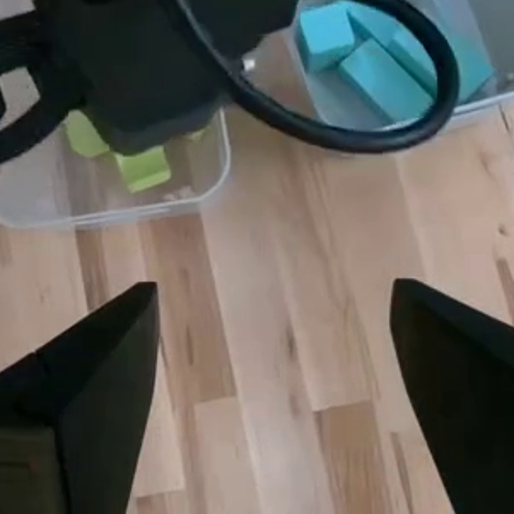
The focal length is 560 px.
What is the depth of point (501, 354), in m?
0.074
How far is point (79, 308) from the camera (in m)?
0.377
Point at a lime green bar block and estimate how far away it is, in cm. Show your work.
Position in the image: (144, 169)
Edge pixels: (122, 174), (166, 162)
Size in pixels = √((166 − 122)² + (174 − 162)²) = 46 px
True size ≈ 3.0 cm
Depth = focal length × true size ÷ size in pixels = 560 × 3.0 ÷ 46 = 36.5 cm
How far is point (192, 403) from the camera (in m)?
0.360
